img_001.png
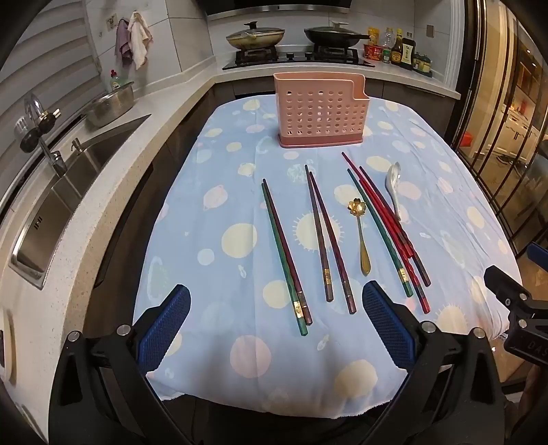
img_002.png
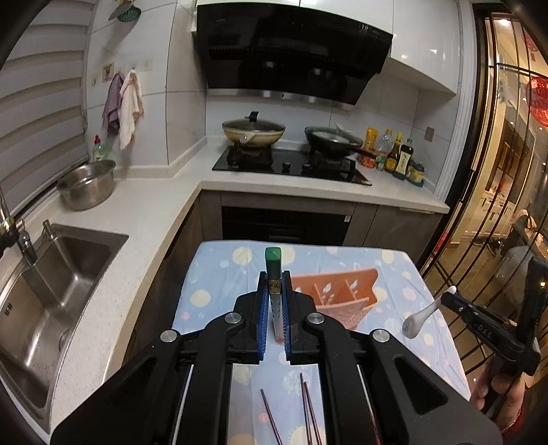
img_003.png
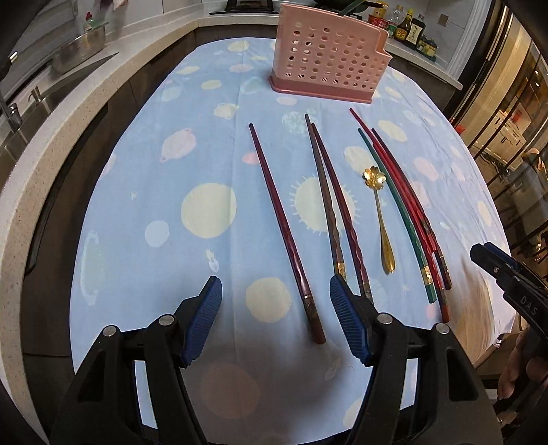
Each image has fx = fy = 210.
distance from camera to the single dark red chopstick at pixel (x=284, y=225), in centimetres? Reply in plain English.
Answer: Its depth is about 17.9 cm.
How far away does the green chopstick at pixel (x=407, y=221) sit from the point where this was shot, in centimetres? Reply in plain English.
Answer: 19.6 cm, roughly.
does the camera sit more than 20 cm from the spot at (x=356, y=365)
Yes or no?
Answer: no
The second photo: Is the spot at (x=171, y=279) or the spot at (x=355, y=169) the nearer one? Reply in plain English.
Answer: The nearer one is the spot at (x=171, y=279).
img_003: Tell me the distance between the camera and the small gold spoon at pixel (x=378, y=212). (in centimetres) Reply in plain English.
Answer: Looks like 20.0 cm.
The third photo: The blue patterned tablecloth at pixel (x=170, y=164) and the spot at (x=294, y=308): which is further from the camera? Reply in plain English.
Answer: That's the blue patterned tablecloth at pixel (x=170, y=164).
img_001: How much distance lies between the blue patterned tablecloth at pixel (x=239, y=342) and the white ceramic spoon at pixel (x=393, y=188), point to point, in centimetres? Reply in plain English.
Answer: About 32.8 cm, straight-line.
